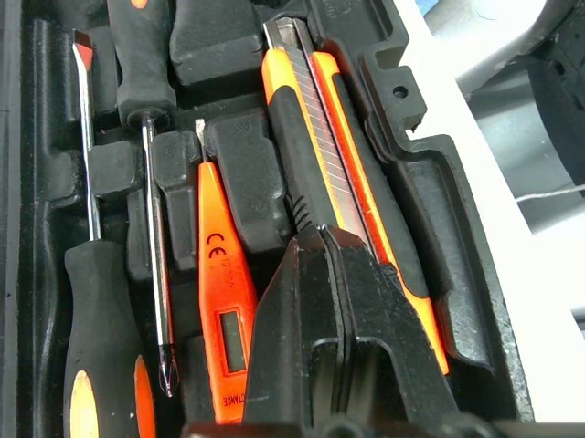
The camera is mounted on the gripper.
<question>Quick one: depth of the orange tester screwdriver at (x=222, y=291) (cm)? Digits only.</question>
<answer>10.5</answer>
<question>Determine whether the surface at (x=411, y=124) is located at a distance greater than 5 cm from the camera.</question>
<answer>Yes.</answer>
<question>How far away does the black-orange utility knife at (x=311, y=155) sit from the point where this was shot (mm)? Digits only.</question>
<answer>112</answer>
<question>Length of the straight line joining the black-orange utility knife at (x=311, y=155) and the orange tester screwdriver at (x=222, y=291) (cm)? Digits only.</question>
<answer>4.9</answer>
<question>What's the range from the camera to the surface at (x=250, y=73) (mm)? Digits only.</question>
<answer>137</answer>
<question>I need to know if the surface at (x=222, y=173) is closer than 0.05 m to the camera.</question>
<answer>No.</answer>
